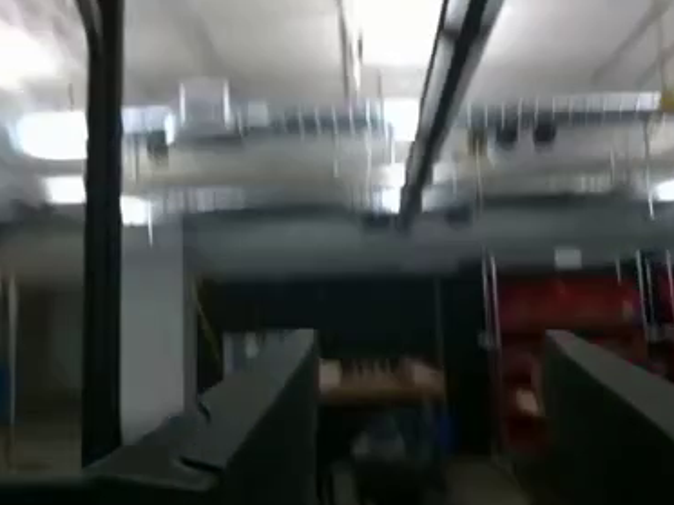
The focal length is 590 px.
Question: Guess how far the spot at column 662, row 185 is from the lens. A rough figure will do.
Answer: 3.7 metres

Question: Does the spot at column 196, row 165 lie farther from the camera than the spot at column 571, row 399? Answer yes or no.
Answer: yes

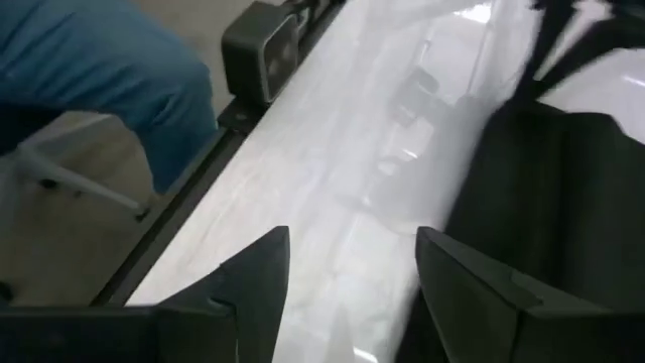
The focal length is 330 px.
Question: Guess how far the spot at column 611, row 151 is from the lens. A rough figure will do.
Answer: 0.2 metres

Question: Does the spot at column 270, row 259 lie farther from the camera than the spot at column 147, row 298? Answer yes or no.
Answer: no

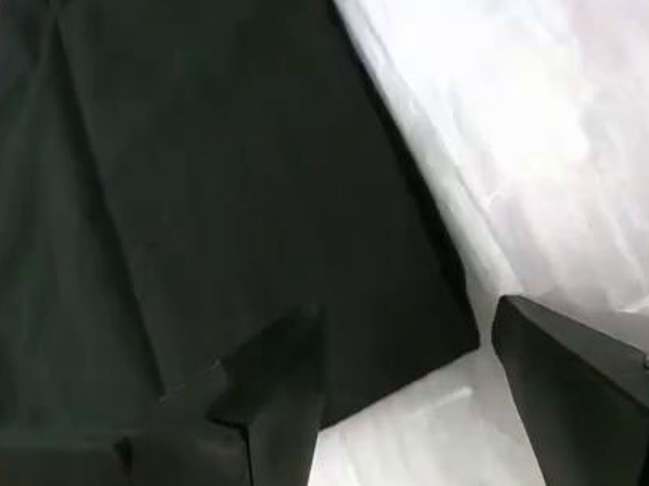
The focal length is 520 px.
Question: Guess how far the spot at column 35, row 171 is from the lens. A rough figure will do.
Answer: 0.2 metres

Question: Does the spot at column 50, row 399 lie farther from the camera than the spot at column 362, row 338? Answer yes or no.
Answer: yes

